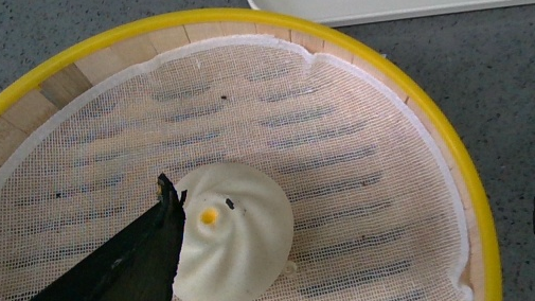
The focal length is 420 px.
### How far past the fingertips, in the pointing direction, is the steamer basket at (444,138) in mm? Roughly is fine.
70 mm

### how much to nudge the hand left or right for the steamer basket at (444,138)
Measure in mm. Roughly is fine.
44 mm right

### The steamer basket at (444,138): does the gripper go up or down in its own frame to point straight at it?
down

